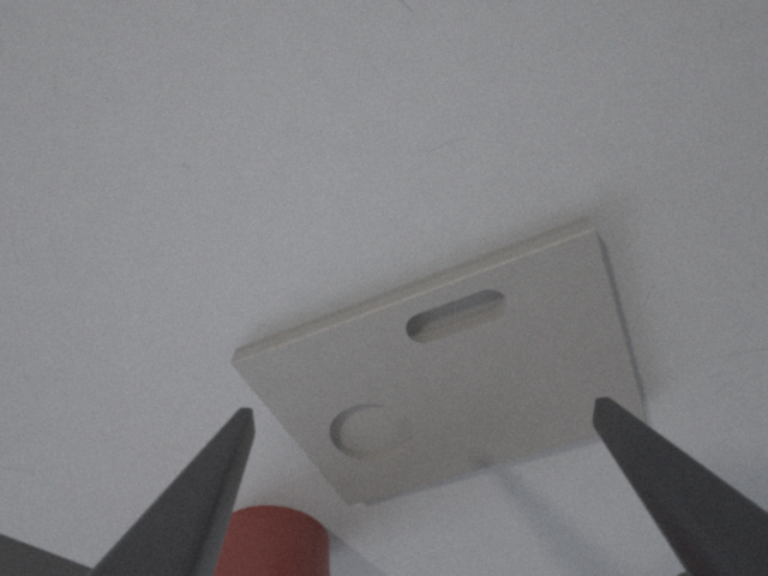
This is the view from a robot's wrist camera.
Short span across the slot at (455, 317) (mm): 12
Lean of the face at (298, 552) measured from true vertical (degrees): 7
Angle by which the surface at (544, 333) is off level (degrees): 0
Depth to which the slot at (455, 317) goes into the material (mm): 5
